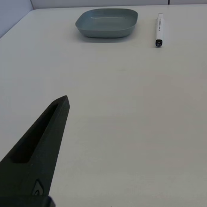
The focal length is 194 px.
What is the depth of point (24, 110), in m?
0.26
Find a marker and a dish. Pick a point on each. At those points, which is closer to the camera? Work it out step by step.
Marker: at (159, 29), depth ≈ 40.4 cm
Dish: at (107, 22), depth ≈ 46.0 cm
Comparison: 40.4 < 46.0
Closer: marker
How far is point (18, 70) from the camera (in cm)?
33.9
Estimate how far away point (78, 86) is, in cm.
29.9
